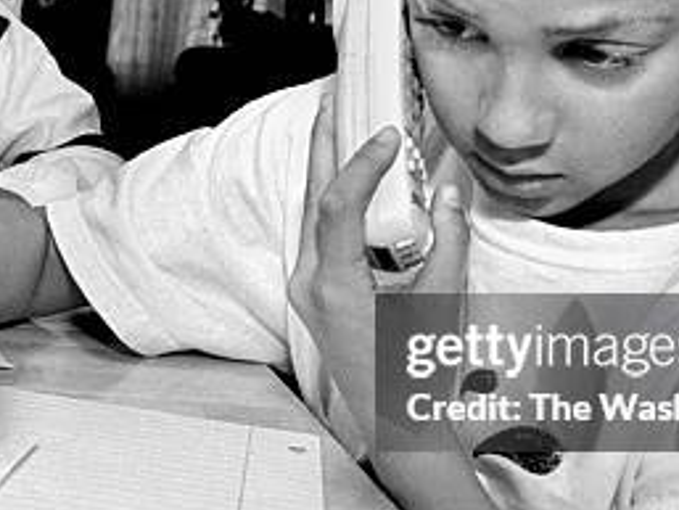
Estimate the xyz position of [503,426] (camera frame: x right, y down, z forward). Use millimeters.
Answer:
(84, 88, 705)

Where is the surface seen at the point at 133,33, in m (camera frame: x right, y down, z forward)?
(-0.71, -0.77, 4.55)

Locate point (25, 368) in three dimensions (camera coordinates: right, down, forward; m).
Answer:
(-0.17, 0.06, 0.72)

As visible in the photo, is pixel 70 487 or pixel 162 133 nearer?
pixel 70 487

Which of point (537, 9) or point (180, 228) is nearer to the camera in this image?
point (537, 9)

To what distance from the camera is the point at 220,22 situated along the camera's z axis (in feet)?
15.0

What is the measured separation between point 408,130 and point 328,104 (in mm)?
125

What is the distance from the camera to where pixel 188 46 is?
4.59 m

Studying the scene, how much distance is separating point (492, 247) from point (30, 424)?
27 cm

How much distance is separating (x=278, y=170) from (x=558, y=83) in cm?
28

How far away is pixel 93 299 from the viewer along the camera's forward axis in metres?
0.81

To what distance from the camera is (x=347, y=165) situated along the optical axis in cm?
66

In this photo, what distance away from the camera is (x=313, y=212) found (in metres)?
0.77

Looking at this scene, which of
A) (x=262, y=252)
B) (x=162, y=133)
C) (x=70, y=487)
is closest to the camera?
(x=70, y=487)

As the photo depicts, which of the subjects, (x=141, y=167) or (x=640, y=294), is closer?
(x=640, y=294)

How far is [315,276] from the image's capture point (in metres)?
0.67

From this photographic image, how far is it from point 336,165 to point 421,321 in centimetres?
13

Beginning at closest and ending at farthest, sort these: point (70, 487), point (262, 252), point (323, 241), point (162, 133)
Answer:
point (70, 487), point (323, 241), point (262, 252), point (162, 133)

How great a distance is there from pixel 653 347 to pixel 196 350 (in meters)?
0.28

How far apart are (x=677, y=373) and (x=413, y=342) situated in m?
0.13

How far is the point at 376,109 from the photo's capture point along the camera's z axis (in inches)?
27.8

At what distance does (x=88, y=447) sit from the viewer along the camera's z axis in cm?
59

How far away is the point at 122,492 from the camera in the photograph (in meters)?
0.53
